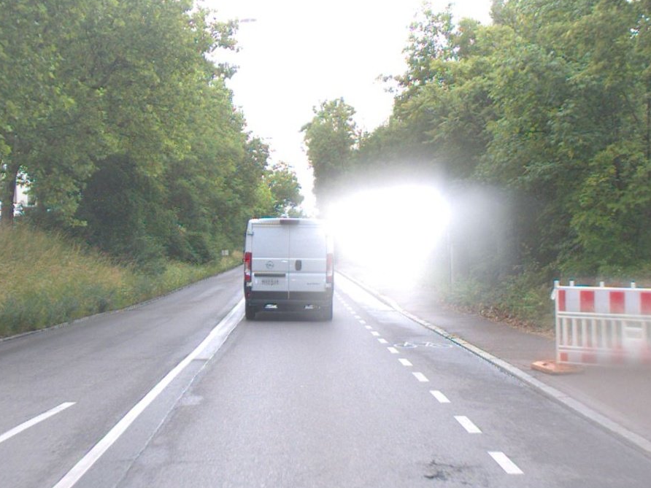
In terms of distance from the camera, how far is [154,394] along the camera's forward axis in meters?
12.5

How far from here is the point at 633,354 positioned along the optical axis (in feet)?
46.0

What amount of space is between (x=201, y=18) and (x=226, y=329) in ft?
59.5

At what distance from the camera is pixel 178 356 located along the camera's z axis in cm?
1697

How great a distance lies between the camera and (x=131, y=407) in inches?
449

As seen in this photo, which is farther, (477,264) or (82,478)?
(477,264)

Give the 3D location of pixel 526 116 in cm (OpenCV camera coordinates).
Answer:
(414, -251, 2428)

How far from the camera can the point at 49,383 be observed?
13821 millimetres

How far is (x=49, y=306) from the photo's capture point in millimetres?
24388

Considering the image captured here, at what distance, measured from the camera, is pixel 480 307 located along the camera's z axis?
2822 centimetres

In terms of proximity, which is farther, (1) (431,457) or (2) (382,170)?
(2) (382,170)

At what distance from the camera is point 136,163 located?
48911 millimetres

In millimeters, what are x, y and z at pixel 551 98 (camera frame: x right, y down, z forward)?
(4678, -2859, 24420)

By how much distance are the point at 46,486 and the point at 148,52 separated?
103ft

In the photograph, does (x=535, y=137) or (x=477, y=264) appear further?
(x=477, y=264)

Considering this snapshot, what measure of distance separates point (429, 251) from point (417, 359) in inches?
1309

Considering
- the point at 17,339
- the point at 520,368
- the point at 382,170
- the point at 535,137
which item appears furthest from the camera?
the point at 382,170

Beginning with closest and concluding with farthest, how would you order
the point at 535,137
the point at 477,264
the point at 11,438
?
the point at 11,438
the point at 535,137
the point at 477,264

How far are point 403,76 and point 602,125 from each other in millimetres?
18629

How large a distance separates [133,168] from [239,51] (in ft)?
31.6

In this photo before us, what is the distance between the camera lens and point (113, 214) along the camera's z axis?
47812 millimetres

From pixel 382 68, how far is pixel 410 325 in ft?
61.5

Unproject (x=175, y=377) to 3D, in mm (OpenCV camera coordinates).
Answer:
(-1799, 1523, 14121)
